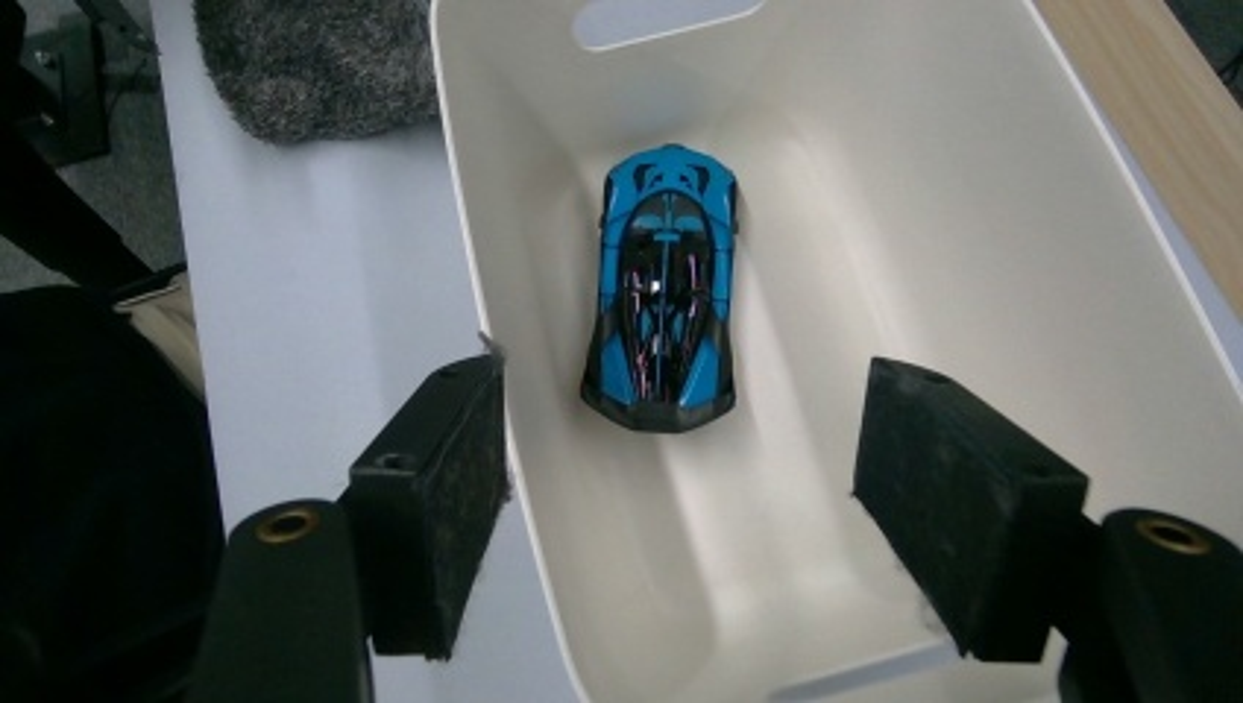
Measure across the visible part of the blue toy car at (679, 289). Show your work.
Actual size: about 6.2 cm
Endpoints: (598, 288), (730, 290)
Size in pixels = sqrt((730 - 598)^2 + (290 - 288)^2) = 132 px
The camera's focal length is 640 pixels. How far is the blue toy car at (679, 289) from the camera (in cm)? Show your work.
Depth = focal length * actual size / size in pixels = 640 * 6.2 / 132 = 30.1 cm
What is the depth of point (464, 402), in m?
0.085
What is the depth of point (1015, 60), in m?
0.223
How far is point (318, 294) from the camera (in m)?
0.337
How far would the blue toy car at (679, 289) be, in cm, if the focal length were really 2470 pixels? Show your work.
Depth = focal length * actual size / size in pixels = 2470 * 6.2 / 132 = 116.0 cm
